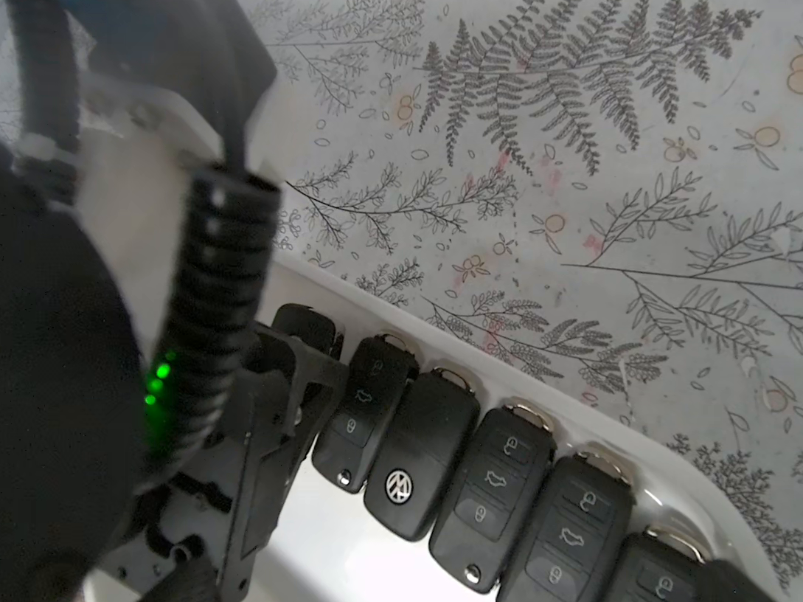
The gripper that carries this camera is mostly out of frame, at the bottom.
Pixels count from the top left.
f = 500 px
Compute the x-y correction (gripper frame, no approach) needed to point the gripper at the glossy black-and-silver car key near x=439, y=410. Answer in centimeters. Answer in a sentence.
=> The sideways and vertical offset from the gripper's axis to the glossy black-and-silver car key near x=439, y=410 is 0.8 centimeters to the left and 4.4 centimeters down.
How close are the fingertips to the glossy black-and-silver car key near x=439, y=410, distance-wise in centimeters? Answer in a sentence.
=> The glossy black-and-silver car key near x=439, y=410 sits 11.7 centimeters from the gripper's fingertips.
